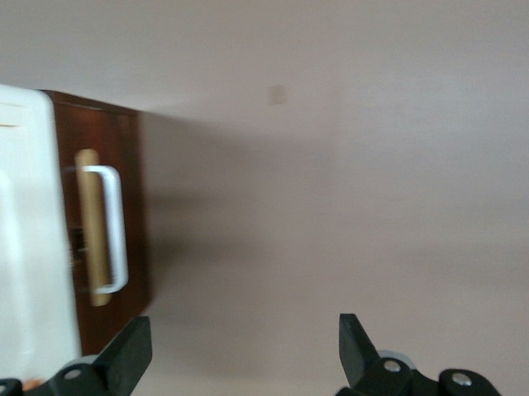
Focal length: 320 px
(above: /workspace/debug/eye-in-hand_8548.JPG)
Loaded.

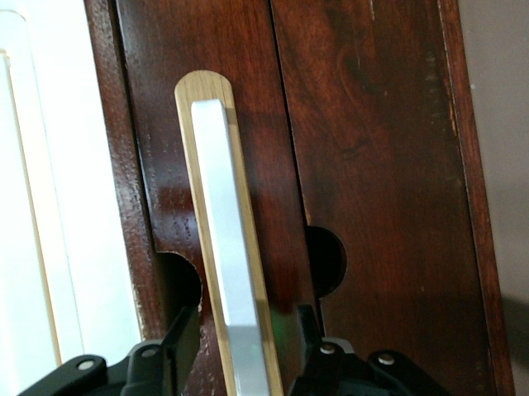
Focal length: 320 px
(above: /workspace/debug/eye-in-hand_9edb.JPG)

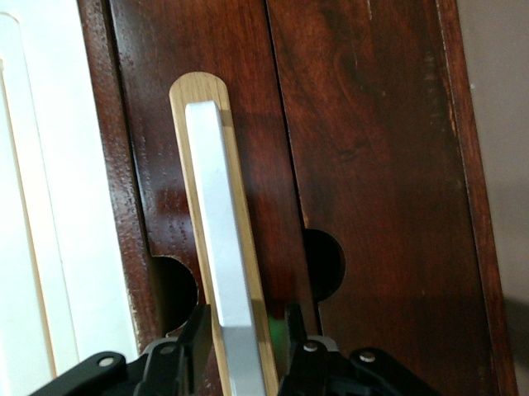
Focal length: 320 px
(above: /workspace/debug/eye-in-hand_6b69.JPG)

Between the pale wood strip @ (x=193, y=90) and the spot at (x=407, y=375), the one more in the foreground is the spot at (x=407, y=375).
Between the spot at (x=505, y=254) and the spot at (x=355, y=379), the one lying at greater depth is the spot at (x=505, y=254).
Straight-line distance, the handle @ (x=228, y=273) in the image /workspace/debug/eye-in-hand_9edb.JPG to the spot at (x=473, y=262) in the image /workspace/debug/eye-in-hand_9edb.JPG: 15 centimetres.
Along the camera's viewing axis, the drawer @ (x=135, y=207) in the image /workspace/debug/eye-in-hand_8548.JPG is 52 centimetres out.
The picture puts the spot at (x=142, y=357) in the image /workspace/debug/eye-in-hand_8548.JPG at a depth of 14 centimetres.
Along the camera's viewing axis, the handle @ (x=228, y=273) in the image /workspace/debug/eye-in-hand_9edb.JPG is 14 centimetres out.
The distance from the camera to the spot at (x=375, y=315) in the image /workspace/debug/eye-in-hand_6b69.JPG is 18 centimetres.
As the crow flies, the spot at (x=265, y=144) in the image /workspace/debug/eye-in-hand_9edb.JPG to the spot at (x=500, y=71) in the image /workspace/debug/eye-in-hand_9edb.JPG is 13 centimetres.
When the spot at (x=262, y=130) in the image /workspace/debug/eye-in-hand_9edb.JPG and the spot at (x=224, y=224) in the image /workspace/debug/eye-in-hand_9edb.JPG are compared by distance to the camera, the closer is the spot at (x=224, y=224) in the image /workspace/debug/eye-in-hand_9edb.JPG.
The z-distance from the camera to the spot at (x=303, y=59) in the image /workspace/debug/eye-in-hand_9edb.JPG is 17 centimetres.
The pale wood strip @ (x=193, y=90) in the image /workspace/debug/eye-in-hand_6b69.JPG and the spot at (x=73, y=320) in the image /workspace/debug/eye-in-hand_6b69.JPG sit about 13 centimetres from each other.
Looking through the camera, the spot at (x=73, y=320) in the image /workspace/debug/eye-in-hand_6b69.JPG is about 16 centimetres away.
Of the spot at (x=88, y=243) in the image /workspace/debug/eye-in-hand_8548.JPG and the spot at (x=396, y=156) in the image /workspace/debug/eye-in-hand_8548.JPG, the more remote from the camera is the spot at (x=396, y=156) in the image /workspace/debug/eye-in-hand_8548.JPG.
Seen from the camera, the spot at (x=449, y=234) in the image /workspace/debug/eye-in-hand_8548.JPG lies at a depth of 54 centimetres.
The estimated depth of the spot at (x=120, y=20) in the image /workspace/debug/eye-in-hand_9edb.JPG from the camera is 16 centimetres.
